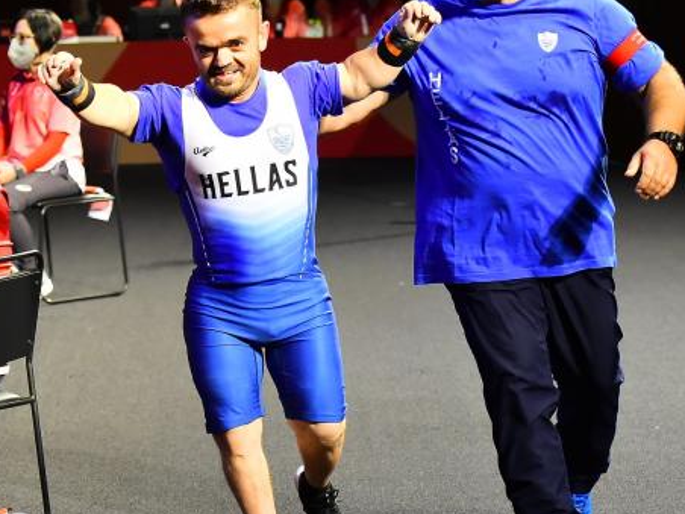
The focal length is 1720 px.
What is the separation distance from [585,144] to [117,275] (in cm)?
500

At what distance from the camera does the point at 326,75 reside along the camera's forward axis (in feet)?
11.7

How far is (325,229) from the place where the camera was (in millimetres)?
9981

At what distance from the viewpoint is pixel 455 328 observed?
684 centimetres

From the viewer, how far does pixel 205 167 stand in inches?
136

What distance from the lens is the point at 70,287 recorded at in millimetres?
8010

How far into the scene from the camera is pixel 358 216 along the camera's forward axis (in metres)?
10.6

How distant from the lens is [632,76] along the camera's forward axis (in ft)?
12.0

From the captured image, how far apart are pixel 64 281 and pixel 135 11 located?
20.1 ft

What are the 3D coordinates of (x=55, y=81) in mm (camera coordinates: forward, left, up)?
(3297, 553, 339)

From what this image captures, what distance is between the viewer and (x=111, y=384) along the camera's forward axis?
5864 millimetres

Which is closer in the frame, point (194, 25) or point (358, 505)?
point (194, 25)

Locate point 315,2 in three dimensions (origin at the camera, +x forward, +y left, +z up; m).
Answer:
(14.81, 0.23, 2.19)

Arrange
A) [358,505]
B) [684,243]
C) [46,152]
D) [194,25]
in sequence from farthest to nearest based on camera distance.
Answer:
[684,243] > [46,152] > [358,505] > [194,25]

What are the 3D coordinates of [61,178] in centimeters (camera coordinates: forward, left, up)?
(749, 123, 35)

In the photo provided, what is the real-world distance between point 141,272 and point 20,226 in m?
1.54

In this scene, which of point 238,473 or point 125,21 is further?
point 125,21

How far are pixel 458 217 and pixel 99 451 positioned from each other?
1.76m

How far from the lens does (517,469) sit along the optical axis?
357 centimetres

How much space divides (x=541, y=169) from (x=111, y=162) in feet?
14.4

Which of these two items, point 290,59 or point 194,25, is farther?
point 290,59

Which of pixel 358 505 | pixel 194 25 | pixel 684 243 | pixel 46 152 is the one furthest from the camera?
pixel 684 243

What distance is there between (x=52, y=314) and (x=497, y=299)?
4.00 m
